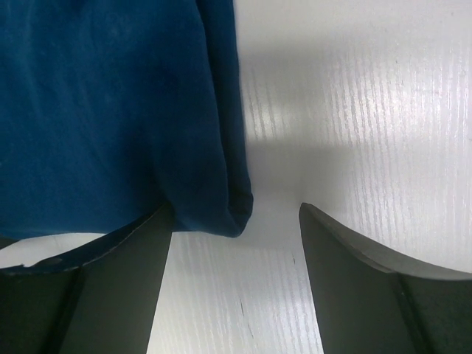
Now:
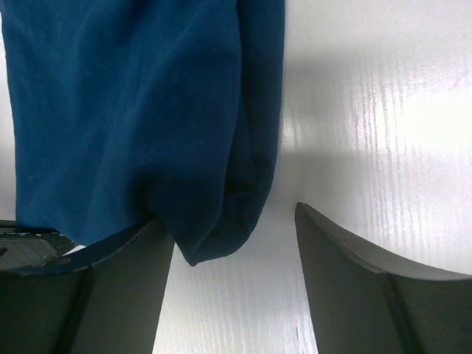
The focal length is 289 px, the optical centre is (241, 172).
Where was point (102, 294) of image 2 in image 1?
on the gripper
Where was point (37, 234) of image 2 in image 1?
moved
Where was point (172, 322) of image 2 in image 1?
hidden
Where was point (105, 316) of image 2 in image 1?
on the gripper
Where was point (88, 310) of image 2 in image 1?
on the gripper
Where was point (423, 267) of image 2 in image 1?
on the gripper
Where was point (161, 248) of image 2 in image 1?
on the gripper
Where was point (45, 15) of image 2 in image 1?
out of view
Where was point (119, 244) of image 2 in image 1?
on the gripper
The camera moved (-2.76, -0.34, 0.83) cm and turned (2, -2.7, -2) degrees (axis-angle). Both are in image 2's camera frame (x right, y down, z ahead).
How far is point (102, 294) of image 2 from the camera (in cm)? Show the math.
In image 1: it moves with the camera, so can't triangulate
Estimated depth ~ 6.9 cm
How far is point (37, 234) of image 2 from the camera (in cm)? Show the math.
In image 1: it moved, so can't triangulate
Estimated depth ~ 16.8 cm
